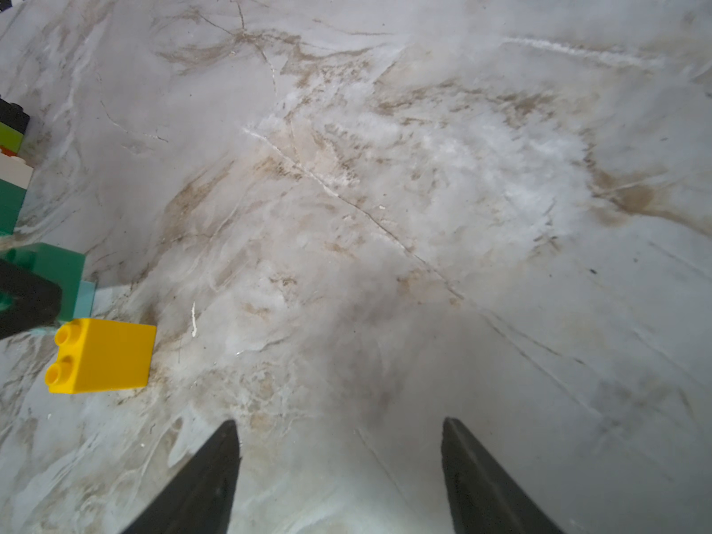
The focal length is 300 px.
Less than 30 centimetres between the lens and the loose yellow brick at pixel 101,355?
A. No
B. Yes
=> B
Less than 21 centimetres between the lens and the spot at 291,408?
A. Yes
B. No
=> A
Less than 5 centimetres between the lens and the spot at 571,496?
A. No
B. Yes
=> A
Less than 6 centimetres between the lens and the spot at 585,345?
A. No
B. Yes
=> A
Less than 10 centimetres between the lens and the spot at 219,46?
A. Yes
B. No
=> B
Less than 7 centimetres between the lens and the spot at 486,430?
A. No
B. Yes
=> A
